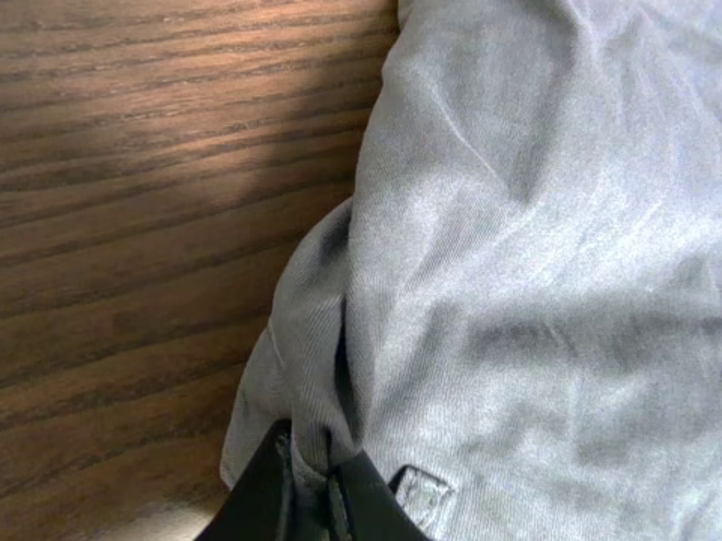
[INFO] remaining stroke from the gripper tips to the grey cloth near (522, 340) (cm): 4.9
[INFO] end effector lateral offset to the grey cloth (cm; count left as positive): -6.3
